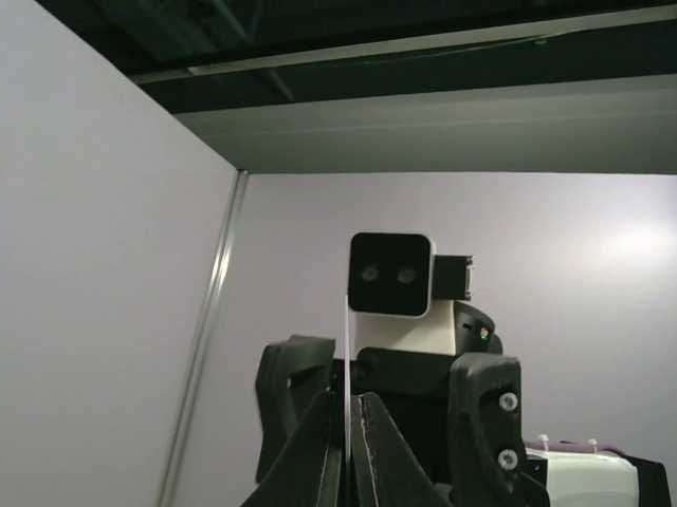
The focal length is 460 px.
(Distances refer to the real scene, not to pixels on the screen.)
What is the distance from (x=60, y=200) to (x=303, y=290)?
0.48m

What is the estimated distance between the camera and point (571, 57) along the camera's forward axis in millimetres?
1917

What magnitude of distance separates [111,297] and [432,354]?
0.76 meters

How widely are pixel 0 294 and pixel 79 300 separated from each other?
4.95 inches

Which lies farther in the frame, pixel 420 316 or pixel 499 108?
pixel 499 108

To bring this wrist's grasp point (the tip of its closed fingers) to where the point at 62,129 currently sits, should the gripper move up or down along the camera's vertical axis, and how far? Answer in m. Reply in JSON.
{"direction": "up", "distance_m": 0.229}

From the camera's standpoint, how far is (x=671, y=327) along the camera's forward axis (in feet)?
2.41

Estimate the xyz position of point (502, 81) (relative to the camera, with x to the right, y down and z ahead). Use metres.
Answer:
(0.759, -0.793, 2.098)

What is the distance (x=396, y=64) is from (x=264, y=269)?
64.40 inches

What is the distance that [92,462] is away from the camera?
0.80 meters

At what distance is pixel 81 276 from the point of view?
0.76 m

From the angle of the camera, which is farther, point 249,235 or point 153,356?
point 249,235

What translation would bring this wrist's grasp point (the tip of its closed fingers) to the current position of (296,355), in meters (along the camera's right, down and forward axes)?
(-0.016, 0.001, 0.063)

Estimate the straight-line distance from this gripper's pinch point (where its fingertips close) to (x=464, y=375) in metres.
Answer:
0.05

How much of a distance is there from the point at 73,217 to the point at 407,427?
0.72 meters

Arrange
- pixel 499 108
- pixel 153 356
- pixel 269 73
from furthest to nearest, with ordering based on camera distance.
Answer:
1. pixel 269 73
2. pixel 499 108
3. pixel 153 356

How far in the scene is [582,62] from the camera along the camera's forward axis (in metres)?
1.92

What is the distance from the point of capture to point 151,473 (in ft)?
3.06

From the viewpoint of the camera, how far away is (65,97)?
710 millimetres

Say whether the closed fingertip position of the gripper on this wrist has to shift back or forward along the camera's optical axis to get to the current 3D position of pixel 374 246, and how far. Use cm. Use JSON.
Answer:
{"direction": "forward", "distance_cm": 13.6}

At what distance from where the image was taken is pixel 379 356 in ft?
0.69

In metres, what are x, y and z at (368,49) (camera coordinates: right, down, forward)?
(0.127, -0.864, 1.924)

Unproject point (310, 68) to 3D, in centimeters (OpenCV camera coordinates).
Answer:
(-15.0, -99.2, 243.9)

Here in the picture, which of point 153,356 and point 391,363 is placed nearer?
point 391,363

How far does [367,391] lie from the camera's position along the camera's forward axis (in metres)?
0.20

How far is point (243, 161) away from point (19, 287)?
2536mm

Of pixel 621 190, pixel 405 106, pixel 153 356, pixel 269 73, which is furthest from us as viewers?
pixel 269 73
